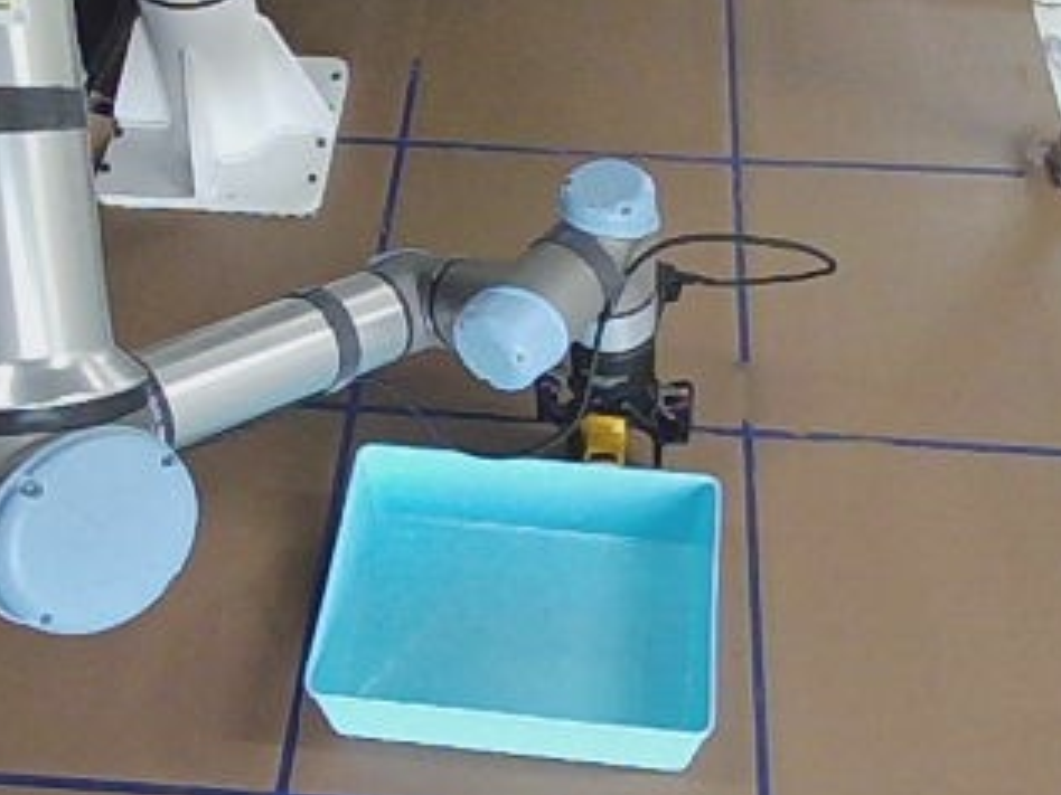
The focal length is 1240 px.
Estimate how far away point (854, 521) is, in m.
1.179
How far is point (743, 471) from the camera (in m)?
1.213
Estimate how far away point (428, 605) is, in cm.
112.0
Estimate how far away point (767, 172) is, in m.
1.456
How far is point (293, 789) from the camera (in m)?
1.029
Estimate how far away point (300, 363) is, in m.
0.909
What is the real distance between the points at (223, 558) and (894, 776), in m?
0.623
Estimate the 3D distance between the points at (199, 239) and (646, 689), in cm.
71.9
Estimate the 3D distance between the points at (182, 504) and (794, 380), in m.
0.765
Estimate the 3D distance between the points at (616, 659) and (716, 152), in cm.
67.8
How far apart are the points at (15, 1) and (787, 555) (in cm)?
81.2
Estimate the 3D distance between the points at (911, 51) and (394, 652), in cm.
104.4
